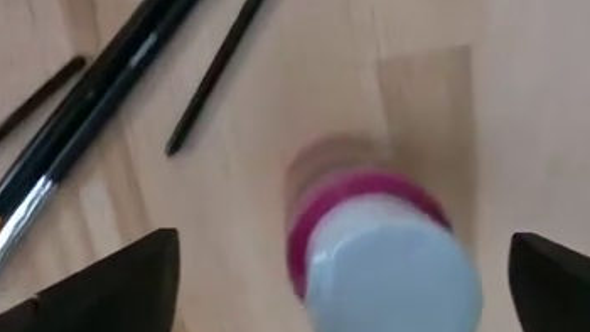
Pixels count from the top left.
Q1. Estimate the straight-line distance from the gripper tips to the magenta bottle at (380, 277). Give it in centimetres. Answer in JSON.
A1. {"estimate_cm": 2.6}

